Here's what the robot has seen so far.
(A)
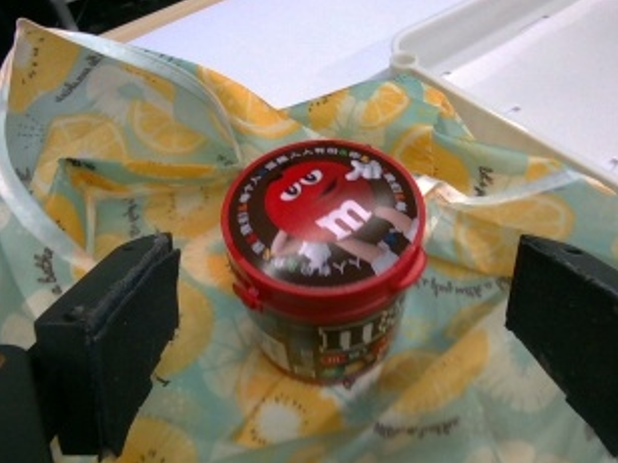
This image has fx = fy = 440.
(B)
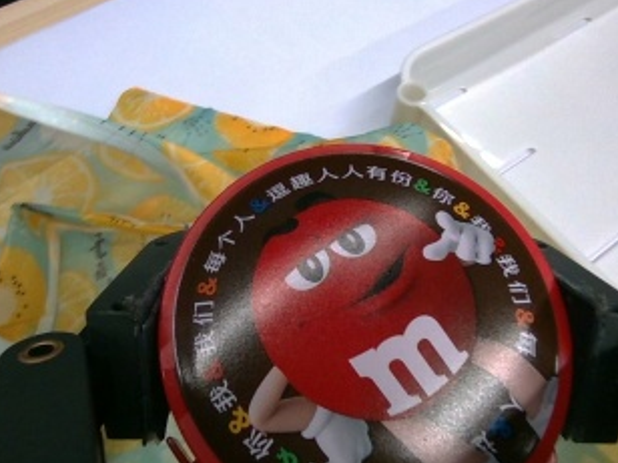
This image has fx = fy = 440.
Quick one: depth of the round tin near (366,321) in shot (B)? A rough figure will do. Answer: 7 centimeters.
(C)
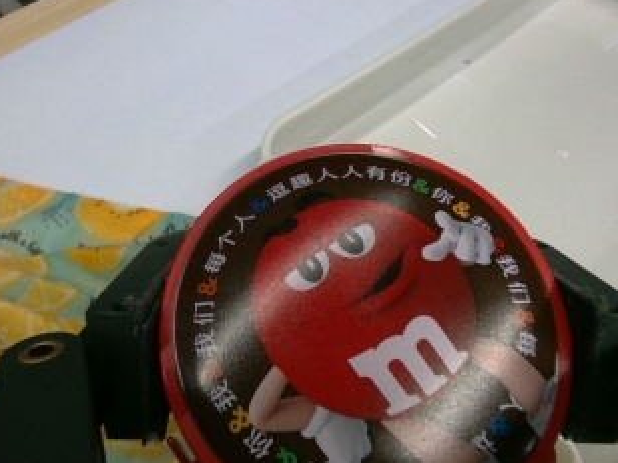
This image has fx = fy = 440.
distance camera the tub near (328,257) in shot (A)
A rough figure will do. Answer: 12 centimeters.
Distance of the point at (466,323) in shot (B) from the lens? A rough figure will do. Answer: 7 centimeters.
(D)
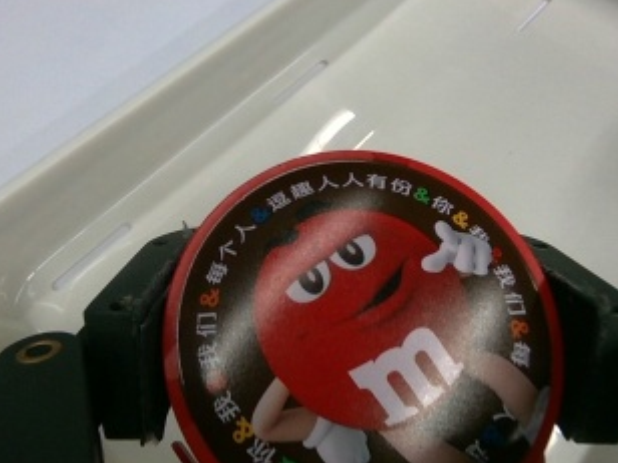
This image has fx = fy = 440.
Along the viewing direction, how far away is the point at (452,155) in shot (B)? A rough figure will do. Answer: 20 centimeters.
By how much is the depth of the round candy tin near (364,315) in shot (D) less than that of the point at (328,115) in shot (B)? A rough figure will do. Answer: 19 centimeters.
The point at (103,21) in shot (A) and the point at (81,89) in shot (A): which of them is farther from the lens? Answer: The point at (103,21) in shot (A).
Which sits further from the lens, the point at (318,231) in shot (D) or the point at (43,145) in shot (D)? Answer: The point at (43,145) in shot (D).
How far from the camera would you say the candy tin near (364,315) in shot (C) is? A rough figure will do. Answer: 7 centimeters.
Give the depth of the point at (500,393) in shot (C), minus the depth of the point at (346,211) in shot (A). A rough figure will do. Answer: -7 centimeters.
